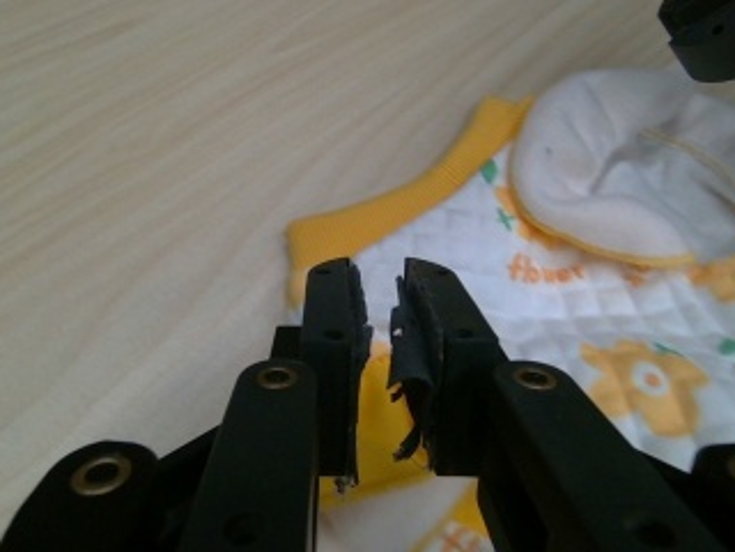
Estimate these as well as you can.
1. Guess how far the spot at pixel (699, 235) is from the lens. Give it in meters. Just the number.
0.173
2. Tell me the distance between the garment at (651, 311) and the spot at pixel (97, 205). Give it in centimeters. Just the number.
19.4
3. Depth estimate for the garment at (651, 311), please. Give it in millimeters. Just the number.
162
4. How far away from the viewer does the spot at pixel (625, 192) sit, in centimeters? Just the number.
17.6
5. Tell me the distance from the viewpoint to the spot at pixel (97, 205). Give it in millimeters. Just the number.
179
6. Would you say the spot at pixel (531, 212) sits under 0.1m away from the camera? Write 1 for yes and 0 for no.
0
